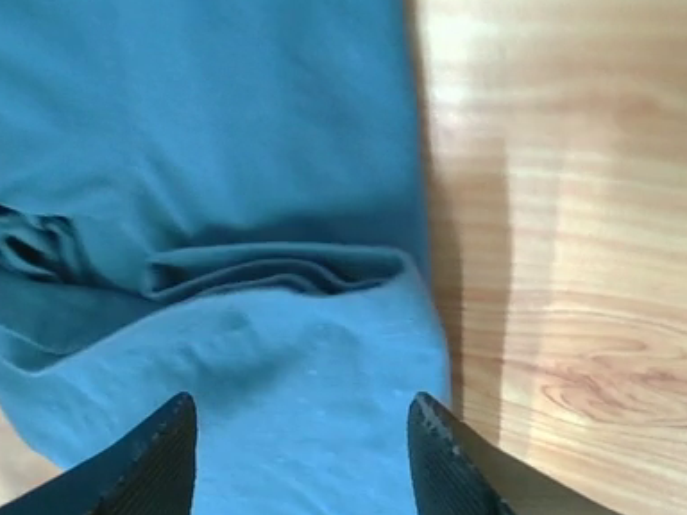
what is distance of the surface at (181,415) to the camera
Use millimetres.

The surface at (181,415) sits about 123 millimetres away.

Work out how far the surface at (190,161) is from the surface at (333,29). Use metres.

~0.066 metres

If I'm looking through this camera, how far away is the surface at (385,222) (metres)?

Roughly 0.206 metres.

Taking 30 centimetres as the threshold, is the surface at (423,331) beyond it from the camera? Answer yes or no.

No.

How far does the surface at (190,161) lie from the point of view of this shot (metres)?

It's 0.223 metres away.

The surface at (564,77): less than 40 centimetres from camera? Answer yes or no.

Yes.

